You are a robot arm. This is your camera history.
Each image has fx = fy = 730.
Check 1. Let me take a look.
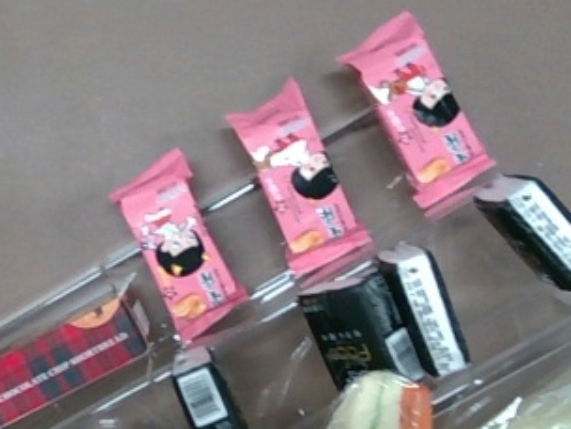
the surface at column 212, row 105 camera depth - 56.5 centimeters
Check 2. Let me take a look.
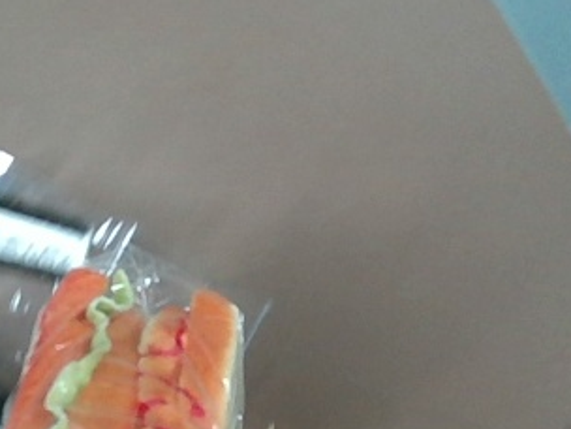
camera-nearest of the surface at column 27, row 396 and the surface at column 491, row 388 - the surface at column 27, row 396
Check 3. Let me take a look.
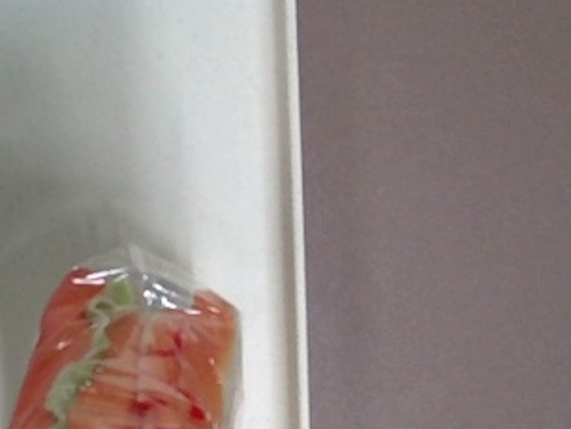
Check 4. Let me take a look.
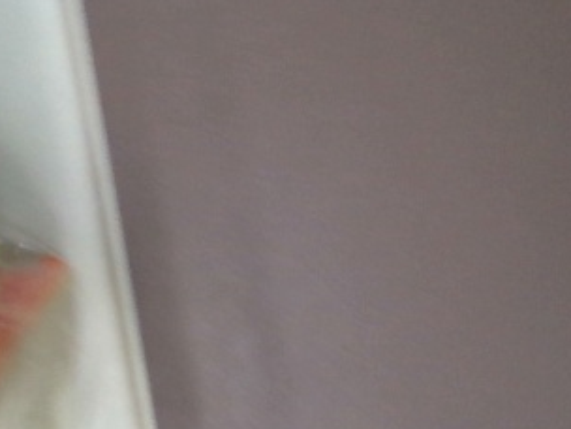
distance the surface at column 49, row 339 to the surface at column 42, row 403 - 2.2 centimeters
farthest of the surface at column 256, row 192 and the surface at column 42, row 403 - the surface at column 256, row 192
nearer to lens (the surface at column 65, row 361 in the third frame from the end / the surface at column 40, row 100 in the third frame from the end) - the surface at column 65, row 361 in the third frame from the end
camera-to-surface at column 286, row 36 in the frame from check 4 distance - 29.5 centimeters
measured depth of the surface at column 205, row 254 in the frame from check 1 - 49.7 centimeters
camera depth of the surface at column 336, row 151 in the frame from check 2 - 51.2 centimeters
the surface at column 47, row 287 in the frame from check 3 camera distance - 22.5 centimeters
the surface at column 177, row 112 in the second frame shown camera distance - 48.3 centimeters
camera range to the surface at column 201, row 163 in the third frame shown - 23.5 centimeters
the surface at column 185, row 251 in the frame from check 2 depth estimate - 47.8 centimeters
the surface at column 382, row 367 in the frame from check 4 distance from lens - 30.3 centimeters
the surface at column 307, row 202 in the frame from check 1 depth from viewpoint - 50.7 centimeters
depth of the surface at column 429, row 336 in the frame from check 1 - 43.8 centimeters
